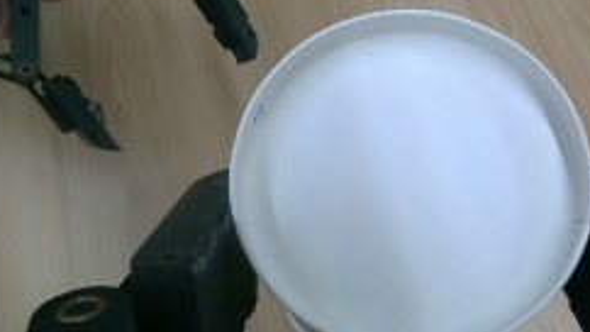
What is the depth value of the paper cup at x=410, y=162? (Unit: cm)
8.5
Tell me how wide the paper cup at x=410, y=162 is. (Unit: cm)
5.6
